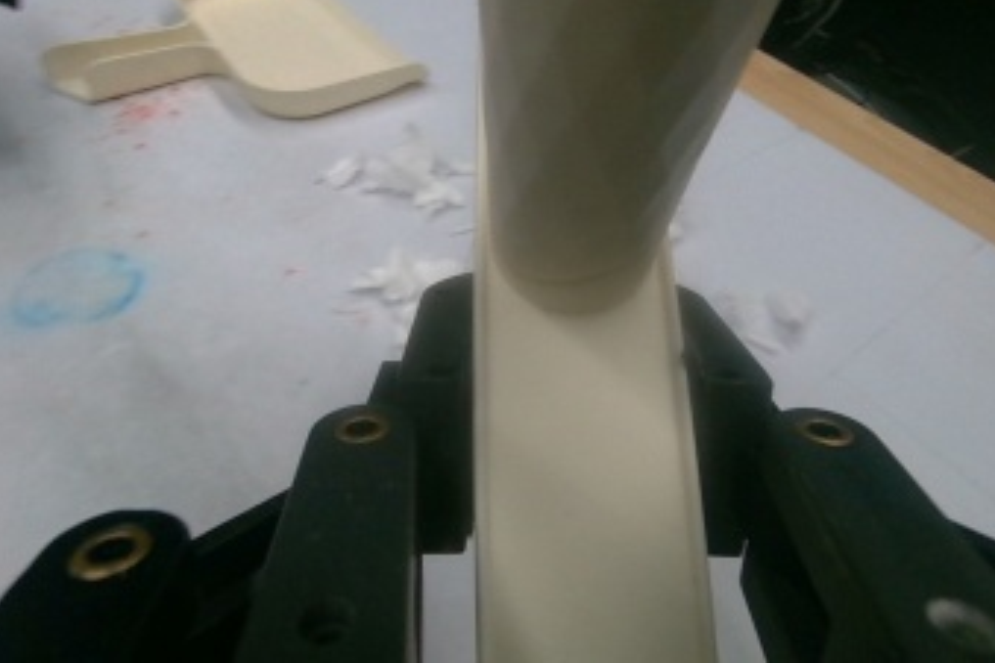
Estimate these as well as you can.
<question>From this vantage point, how far off is the handle at <98, 68>?
(A) 0.34m (B) 0.19m (C) 0.10m</question>
<answer>A</answer>
<question>From this vantage point, how far off is the dustpan?
(A) 0.71m (B) 0.41m (C) 0.24m (D) 1.22m</question>
<answer>B</answer>
<question>The handle at <98, 68>, length end to end?
(A) 0.13m (B) 0.09m</question>
<answer>B</answer>
<question>Give the 3D distance separating the handle at <98, 68> and the dustpan at <268, 33>.
(A) 0.02m (B) 0.11m (C) 0.05m</question>
<answer>B</answer>
